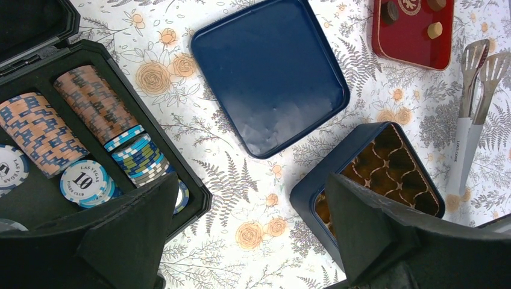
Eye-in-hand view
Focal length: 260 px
From the middle of the image, which direction, right or left, should a sideways sweep go so that it reaches the border having never met the poker chip case at pixel (40,56)?
right
Would tapping the poker chip case at pixel (40,56) from the right move it closer to the middle of the image?
no
